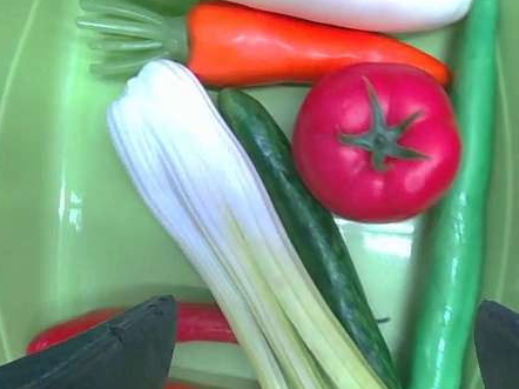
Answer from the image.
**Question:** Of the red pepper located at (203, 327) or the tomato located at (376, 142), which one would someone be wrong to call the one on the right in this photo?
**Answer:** the red pepper

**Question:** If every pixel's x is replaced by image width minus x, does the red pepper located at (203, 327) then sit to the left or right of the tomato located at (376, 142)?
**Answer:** right

